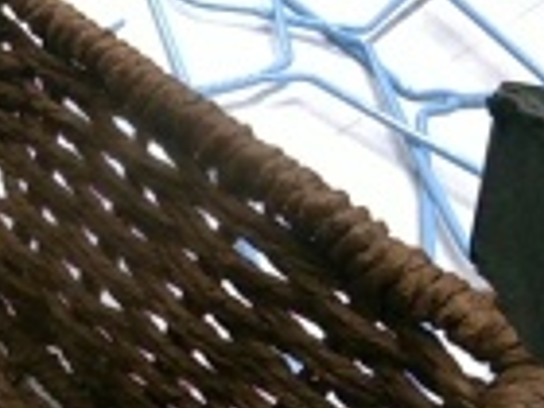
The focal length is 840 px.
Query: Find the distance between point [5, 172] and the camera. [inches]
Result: Maybe 8.0in.
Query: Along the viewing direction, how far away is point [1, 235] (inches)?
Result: Looks like 8.3in.
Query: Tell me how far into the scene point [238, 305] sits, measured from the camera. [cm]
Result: Somewhere near 16.3cm.
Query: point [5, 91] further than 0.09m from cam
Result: yep
